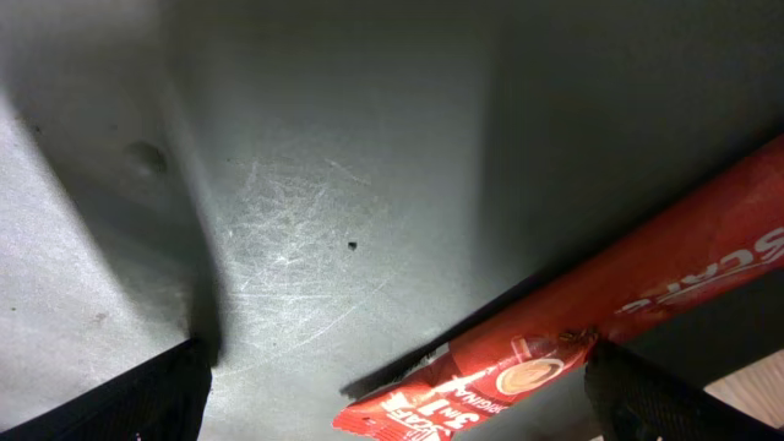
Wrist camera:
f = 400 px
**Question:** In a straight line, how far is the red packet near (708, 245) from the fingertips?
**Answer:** 7.1 cm from the fingertips.

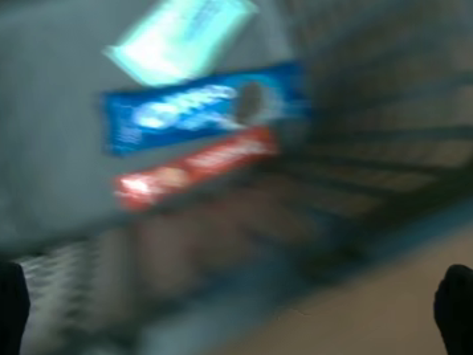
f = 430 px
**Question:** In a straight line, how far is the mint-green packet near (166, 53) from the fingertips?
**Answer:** 34.1 cm from the fingertips.

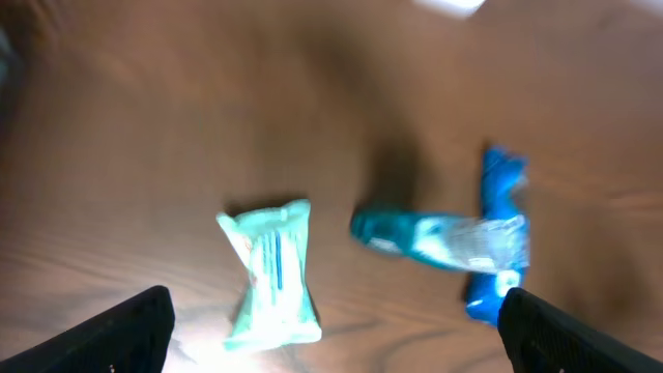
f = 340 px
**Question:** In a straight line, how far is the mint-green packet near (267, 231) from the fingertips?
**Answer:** 20.2 cm from the fingertips.

